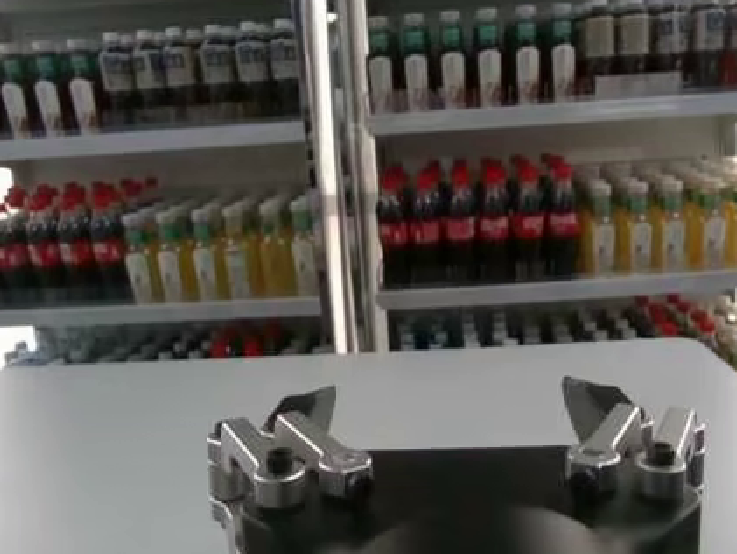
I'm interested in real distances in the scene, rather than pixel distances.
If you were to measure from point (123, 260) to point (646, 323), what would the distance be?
1.156 m

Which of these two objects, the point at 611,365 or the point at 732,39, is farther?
the point at 732,39

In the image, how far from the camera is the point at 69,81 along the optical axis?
129.3cm

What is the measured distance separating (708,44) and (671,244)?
1.307ft

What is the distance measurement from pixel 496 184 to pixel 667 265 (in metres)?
0.393

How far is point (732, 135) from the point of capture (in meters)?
1.363

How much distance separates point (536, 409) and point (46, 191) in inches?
53.95

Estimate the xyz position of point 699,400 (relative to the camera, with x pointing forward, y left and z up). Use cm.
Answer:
(50.8, -30.9, -11.5)

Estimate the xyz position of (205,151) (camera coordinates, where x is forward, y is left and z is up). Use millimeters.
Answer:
(1561, 416, 325)

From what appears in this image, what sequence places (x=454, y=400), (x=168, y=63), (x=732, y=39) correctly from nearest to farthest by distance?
1. (x=454, y=400)
2. (x=732, y=39)
3. (x=168, y=63)

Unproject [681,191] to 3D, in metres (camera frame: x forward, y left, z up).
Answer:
(1.099, -0.631, 0.171)

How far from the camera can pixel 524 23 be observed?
111.8 cm

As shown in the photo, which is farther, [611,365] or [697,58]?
[697,58]

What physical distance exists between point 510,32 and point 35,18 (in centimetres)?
122.4

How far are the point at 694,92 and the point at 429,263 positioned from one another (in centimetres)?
64.1

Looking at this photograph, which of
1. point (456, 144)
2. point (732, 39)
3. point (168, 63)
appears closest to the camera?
point (732, 39)

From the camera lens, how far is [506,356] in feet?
2.127

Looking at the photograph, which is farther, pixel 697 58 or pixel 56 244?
pixel 56 244

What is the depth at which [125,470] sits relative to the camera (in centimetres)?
51.1

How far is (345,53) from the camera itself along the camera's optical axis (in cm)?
113.1

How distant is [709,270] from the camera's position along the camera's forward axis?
1115 millimetres

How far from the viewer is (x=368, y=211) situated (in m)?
1.204

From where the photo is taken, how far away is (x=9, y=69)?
1297 millimetres
